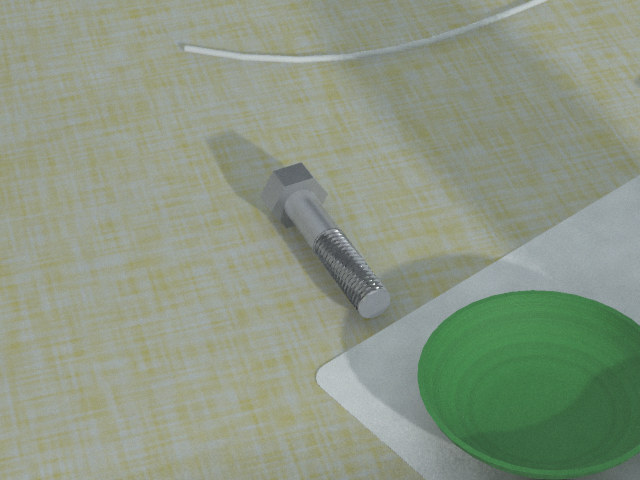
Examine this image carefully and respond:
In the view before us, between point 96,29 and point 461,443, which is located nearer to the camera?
point 461,443

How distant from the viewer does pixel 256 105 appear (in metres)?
1.03

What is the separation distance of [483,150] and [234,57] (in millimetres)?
185

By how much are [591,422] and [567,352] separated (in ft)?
0.15

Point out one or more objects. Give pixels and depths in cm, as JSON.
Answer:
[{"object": "bowl", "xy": [536, 383], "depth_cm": 83.9}]

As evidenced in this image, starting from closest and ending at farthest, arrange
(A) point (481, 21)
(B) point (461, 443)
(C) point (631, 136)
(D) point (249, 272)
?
(B) point (461, 443)
(D) point (249, 272)
(C) point (631, 136)
(A) point (481, 21)

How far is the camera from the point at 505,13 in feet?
3.60

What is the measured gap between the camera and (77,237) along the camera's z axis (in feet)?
3.08

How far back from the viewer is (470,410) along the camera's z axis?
82.5 cm

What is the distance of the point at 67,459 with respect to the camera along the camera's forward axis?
81.3cm

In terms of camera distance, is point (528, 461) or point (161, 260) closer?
point (528, 461)

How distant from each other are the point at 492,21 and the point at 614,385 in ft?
1.13

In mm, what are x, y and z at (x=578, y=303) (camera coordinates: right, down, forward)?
(135, 33, 852)

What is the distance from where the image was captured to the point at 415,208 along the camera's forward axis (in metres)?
0.95

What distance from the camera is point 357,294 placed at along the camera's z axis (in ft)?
2.85

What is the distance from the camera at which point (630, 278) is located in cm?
90.3

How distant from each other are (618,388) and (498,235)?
0.14 m

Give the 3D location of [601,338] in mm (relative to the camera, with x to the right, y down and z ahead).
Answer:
(146, 51, 847)
